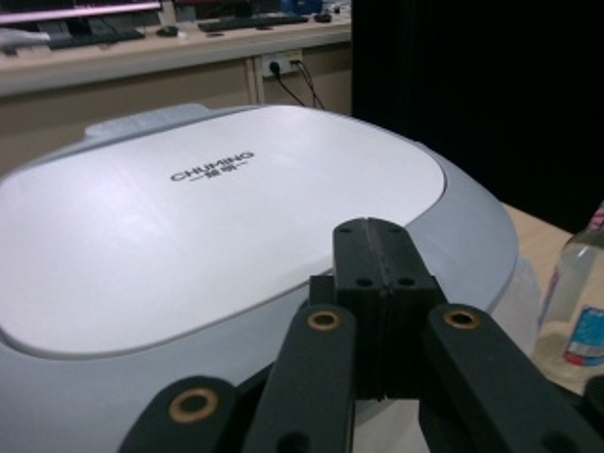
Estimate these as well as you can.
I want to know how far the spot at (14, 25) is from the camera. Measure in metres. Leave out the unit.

1.51

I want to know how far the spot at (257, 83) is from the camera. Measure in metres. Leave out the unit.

1.57

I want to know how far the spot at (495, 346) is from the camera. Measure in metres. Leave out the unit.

0.06

